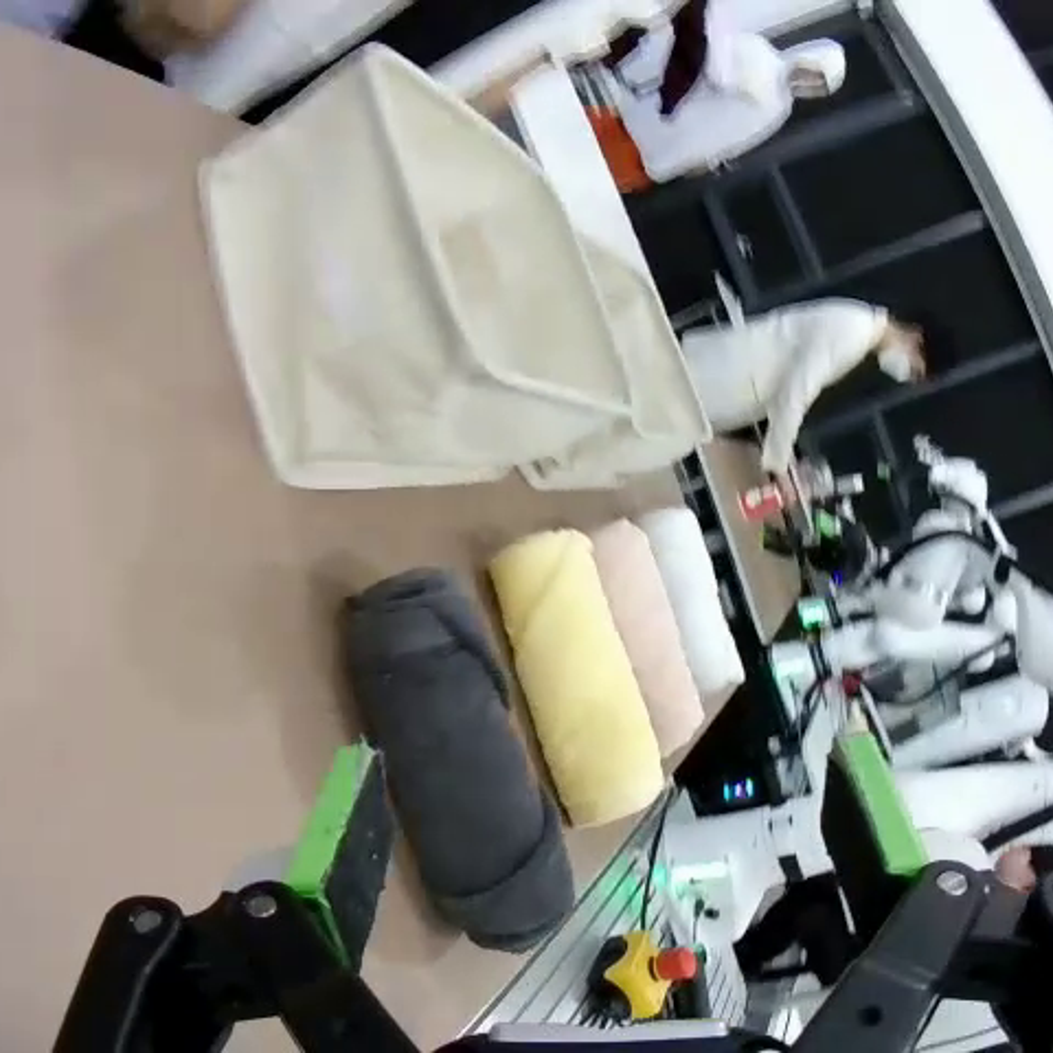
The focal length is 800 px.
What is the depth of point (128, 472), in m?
0.312
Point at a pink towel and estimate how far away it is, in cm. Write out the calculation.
Location: (628, 571)
Edge pixels: (611, 525), (686, 740)
Apparent size = √((686 − 611)² + (740 − 525)²) = 228 px
Real size ≈ 20.7 cm
Depth = focal length × real size ÷ apparent size = 800 × 20.7 ÷ 228 = 72.6 cm
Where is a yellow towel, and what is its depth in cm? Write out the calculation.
Location: (593, 729)
Edge pixels: (530, 539), (622, 815)
Apparent size = √((622 − 530)² + (815 − 539)²) = 291 px
Real size ≈ 20.8 cm
Depth = focal length × real size ÷ apparent size = 800 × 20.8 ÷ 291 = 57.2 cm
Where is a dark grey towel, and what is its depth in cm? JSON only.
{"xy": [477, 817], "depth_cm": 37.9}
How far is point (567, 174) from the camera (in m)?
1.342
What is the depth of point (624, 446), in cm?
71.3
